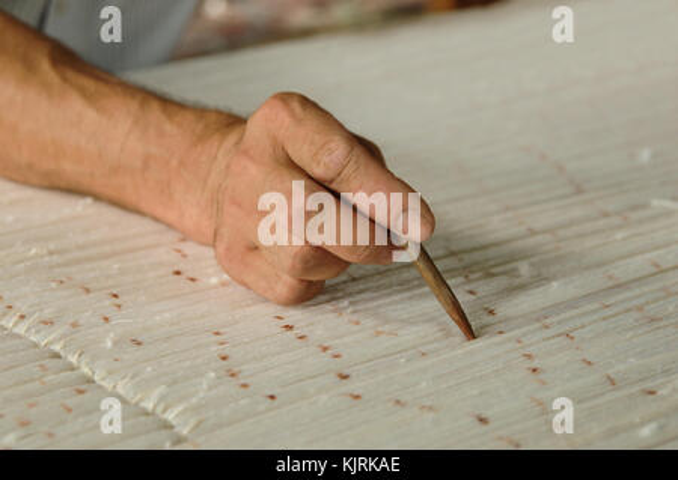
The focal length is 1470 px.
The camera is separated from the wooden pointed tool @ (x=443, y=292) by 64.5 cm.
From the viewpoint of this photo, the point at (x=644, y=208) is 76.3 cm away.
The camera sees the point at (x=76, y=294) at a depth of 68.4 cm.
The point at (x=142, y=236) sits 74.7 cm from the camera.
The wooden pointed tool @ (x=443, y=292) and the point at (x=76, y=294) are 17.3 cm apart.
Measured from the camera, the point at (x=597, y=355) is 62.1 cm away.
Measured point to point, the point at (x=597, y=355) and the point at (x=142, y=236) are 25.0 cm apart.
